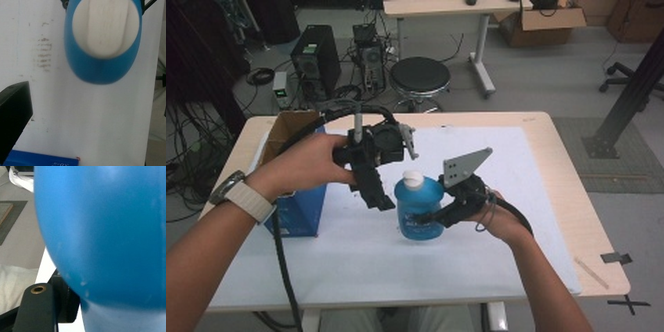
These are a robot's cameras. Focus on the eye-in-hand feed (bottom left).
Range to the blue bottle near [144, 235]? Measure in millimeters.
42 millimeters

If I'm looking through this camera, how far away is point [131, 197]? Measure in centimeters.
4.0 centimeters

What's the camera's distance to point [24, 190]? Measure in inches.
72.9 inches

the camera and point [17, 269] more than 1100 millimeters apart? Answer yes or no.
no

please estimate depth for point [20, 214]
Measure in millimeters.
1550 millimeters

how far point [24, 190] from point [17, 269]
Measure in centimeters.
157.4 centimeters

